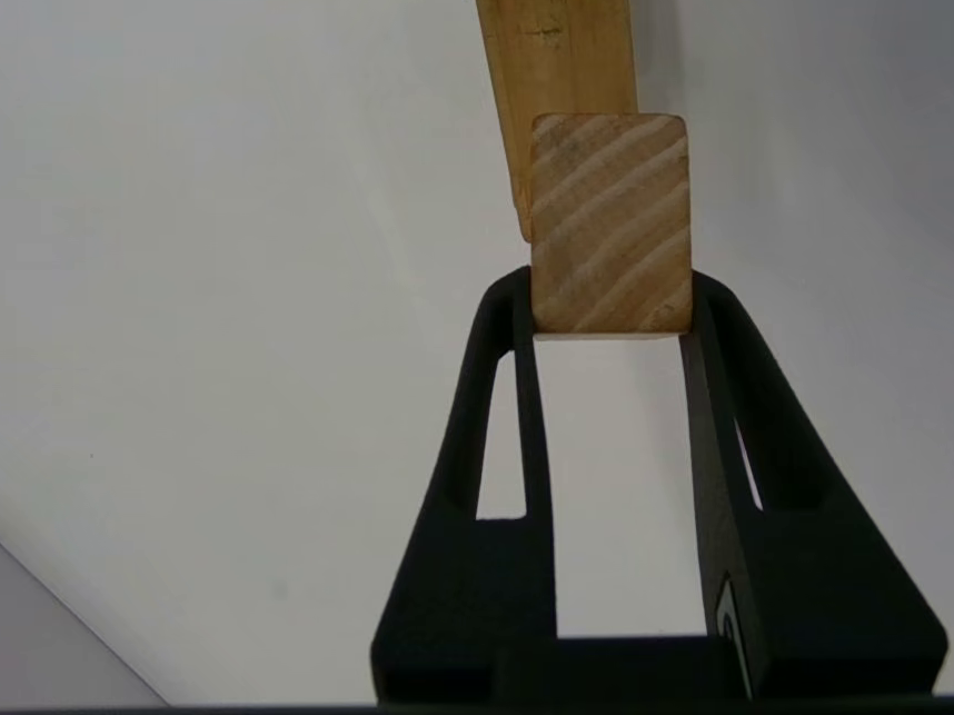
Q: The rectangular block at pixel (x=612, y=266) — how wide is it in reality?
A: Measured across, the rectangular block at pixel (x=612, y=266) comes to 2.3 centimetres.
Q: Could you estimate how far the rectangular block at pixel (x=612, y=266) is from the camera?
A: The estimated depth of the rectangular block at pixel (x=612, y=266) from the camera is 10.7 centimetres.
